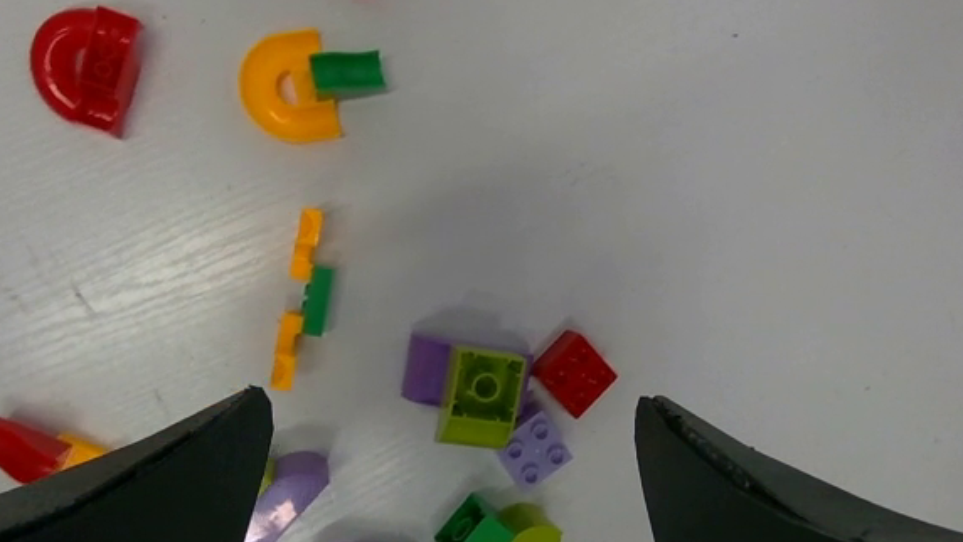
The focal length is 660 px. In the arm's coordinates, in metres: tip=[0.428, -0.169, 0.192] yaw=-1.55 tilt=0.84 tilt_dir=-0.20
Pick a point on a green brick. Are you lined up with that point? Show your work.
Green brick: at (473, 537)
Spot straight below the gripper: (379, 339)
Error right in the picture ≈ 0.043 m
Error up in the picture ≈ -0.093 m
Picture right, in the arm's axes = (cos(yaw), sin(yaw)) = (cos(-1.55), sin(-1.55)) = (0.021, -1.000)
Picture up, in the arm's axes = (-sin(yaw), cos(yaw)) = (1.000, 0.021)
Move = error right × picture right + error up × picture up = 0.043 × (0.021, -1.000) + (-0.093) × (1.000, 0.021) = (-0.092, -0.045) m
New position = tip + move = (0.428, -0.169) + (-0.092, -0.045) = (0.336, -0.214) m
Length of the move = √((-0.092)² + (-0.045)²) = 0.102 m
Lined up (within 0.02 m)? 0.102 ≥ 0.02, so no
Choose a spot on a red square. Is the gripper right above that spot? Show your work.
Red square: at (571, 369)
Spot straight below the gripper: (379, 339)
Error right in the picture ≈ 0.095 m
Error up in the picture ≈ -0.015 m
Picture right, in the arm's axes = (cos(yaw), sin(yaw)) = (cos(-1.55), sin(-1.55)) = (0.021, -1.000)
Picture up, in the arm's axes = (-sin(yaw), cos(yaw)) = (1.000, 0.021)
Move = error right × picture right + error up × picture up = 0.095 × (0.021, -1.000) + (-0.015) × (1.000, 0.021) = (-0.013, -0.095) m
New position = tip + move = (0.428, -0.169) + (-0.013, -0.095) = (0.415, -0.264) m
Length of the move = √((-0.013)² + (-0.095)²) = 0.096 m
Lined up (within 0.02 m)? 0.096 ≥ 0.02, so no
